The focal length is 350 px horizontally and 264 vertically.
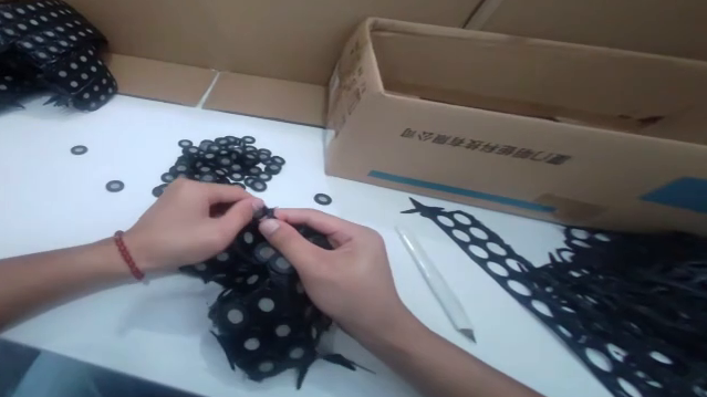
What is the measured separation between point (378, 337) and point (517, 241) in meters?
0.267

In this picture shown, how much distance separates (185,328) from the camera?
266 millimetres

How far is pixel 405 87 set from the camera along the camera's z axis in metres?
0.636

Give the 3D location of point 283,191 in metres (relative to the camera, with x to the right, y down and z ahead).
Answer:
(-0.073, -0.007, 0.406)

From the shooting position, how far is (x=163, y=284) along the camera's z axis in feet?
0.915

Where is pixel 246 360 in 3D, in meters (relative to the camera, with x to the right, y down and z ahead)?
(-0.070, 0.138, 0.253)

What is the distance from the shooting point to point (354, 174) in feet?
1.492

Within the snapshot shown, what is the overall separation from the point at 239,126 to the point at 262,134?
0.037 m

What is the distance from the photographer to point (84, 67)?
0.342 metres

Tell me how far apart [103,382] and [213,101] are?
48.4cm

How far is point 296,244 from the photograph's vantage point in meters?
0.264

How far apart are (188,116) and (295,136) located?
15.8 cm

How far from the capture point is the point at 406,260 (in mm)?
402

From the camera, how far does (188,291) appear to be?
284mm

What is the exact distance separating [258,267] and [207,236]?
2.35 inches

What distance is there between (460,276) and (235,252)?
22.6cm

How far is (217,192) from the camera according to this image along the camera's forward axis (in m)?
0.247

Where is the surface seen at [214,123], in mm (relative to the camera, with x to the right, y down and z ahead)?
(-179, -132, 456)
